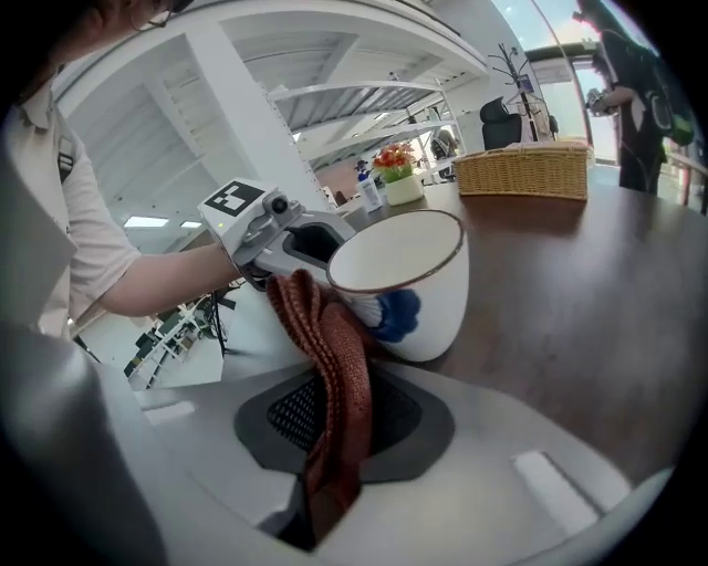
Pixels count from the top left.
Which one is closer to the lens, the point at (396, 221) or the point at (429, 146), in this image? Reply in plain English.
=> the point at (396, 221)
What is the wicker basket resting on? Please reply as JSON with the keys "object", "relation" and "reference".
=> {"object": "wicker basket", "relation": "on", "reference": "dark tabletop"}
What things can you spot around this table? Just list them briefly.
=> White cup, reddish-brown cloth, wicker basket, potted flowers, white bottle, grippers, office chair, coat rack, people
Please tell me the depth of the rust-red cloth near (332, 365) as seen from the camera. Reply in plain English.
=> The camera is 85 mm from the rust-red cloth near (332, 365).
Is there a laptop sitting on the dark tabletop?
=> No, there isn't.
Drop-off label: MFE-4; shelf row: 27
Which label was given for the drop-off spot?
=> The drop-off label is MFE-4.
